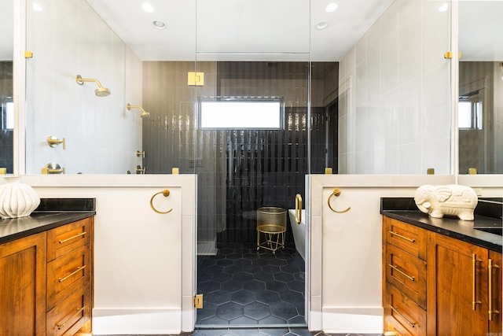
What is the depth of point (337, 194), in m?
1.639
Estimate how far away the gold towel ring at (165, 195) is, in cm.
159.2
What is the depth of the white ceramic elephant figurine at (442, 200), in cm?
137.4
